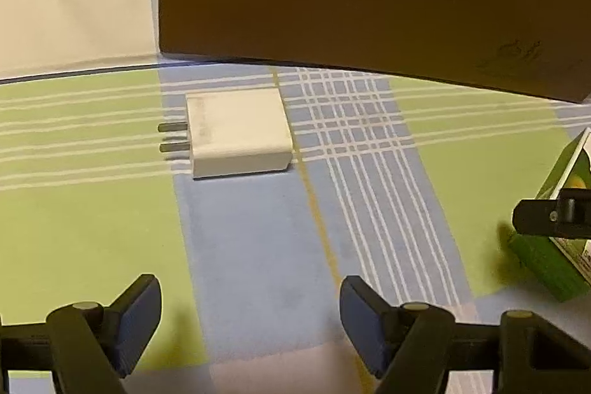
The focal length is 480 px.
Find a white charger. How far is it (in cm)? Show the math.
Location: (235, 140)
Edge pixels: (221, 90), (228, 175)
Size in the image = sqrt((228 - 221)^2 + (175 - 90)^2) = 85 px
Actual size ≈ 4.4 cm
Depth = focal length * actual size / size in the image = 480 * 4.4 / 85 = 24.8 cm
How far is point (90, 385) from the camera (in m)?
0.068
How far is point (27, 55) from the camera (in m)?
0.270
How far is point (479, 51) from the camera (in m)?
0.280
